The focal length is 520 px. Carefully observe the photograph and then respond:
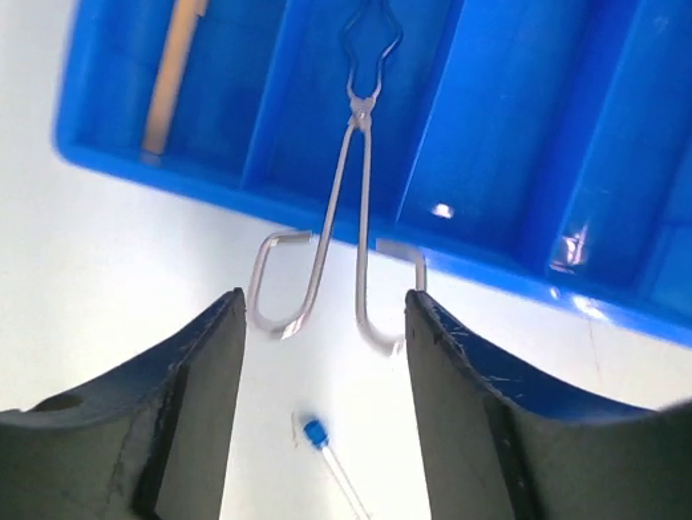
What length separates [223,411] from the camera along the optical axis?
0.12 meters

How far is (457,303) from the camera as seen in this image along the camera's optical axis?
1.098ft

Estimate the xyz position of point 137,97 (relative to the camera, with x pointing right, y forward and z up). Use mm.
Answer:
(-118, 287, 92)

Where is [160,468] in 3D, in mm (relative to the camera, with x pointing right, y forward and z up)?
(-28, 79, -32)

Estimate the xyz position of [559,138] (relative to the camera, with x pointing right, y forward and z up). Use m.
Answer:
(0.127, 0.308, 0.072)

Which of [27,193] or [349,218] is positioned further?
[27,193]

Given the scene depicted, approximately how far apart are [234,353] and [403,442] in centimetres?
24.5

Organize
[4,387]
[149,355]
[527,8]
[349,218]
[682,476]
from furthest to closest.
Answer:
[4,387] → [527,8] → [349,218] → [149,355] → [682,476]

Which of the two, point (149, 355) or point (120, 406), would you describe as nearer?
point (120, 406)

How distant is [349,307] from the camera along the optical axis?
1.107 ft

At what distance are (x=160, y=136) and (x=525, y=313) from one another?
25.4 centimetres

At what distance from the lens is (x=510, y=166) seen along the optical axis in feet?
1.04

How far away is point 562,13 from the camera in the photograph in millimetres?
302

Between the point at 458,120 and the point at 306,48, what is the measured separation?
102 mm

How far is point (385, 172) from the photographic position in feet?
1.05

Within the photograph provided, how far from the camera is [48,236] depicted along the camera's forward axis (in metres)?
0.34

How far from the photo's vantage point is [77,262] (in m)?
0.34

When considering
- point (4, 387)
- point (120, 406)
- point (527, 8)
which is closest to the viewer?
point (120, 406)

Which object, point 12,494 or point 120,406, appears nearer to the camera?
point 12,494

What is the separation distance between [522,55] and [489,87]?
2.6 cm

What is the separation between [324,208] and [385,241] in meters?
0.05

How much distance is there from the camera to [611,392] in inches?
13.41
